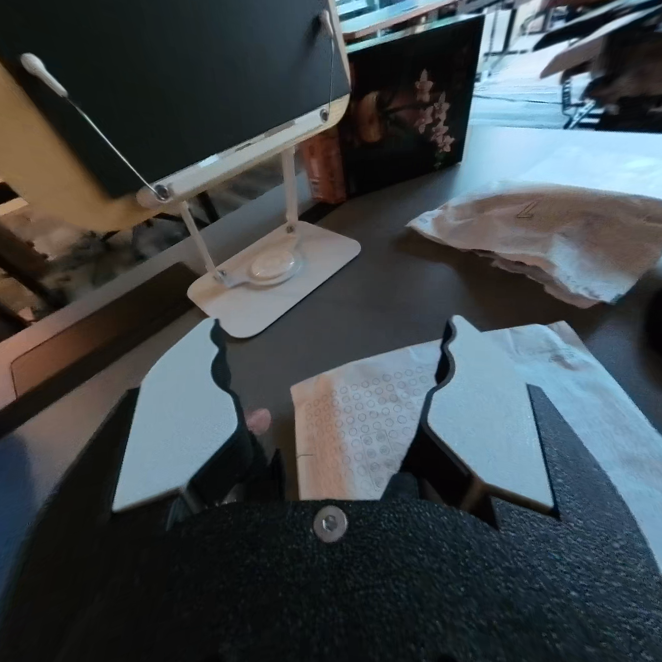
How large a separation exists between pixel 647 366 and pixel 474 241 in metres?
0.20

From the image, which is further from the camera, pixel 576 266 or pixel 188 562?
pixel 576 266

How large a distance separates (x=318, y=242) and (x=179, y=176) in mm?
226

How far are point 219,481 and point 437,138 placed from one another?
1.942 feet

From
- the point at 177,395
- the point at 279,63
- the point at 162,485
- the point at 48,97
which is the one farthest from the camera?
the point at 279,63

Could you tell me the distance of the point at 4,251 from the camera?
5.786 feet

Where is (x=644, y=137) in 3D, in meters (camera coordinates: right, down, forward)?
(0.527, -0.325, 0.467)

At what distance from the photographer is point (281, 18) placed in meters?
0.26

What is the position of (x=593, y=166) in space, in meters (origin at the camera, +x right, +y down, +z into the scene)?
(0.412, -0.258, 0.435)

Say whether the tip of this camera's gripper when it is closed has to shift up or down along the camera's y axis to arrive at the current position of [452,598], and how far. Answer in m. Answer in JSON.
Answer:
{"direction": "down", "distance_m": 0.049}

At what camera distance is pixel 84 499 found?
0.189 ft

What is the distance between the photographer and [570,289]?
25.7cm

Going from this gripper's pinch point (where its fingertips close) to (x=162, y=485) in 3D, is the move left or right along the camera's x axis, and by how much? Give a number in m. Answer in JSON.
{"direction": "left", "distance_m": 0.036}

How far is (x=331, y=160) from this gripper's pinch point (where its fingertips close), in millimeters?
406

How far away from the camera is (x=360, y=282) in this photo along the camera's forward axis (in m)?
0.35

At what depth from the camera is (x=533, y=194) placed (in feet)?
1.14

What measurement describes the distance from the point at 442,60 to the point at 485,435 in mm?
550

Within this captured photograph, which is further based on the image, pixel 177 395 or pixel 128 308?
pixel 128 308

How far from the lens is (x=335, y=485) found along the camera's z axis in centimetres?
18.5

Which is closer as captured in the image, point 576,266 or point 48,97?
point 48,97

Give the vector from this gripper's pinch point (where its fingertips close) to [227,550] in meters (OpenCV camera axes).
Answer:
(-0.018, 0.046, -0.098)

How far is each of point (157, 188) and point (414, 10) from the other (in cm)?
279.7

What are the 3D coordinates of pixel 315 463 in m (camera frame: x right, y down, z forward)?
(-0.011, 0.097, 0.203)

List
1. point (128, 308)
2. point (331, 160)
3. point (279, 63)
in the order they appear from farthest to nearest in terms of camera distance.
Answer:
point (331, 160) → point (128, 308) → point (279, 63)

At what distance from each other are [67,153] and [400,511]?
28.9cm

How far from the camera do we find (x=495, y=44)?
353.3 centimetres

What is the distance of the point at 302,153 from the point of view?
0.47 metres
